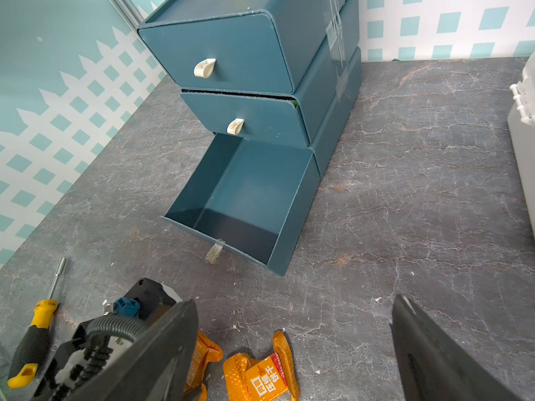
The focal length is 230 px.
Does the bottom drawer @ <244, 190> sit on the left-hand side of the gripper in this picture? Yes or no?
yes
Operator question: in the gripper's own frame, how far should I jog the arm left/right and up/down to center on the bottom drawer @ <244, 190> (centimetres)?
Move 8.1 cm left and 8.9 cm down.
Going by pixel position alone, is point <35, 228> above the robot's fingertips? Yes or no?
Yes.
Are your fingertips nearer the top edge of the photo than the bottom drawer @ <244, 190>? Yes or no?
No.
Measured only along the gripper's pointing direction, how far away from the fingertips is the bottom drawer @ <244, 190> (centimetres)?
Close to 28.9 cm.
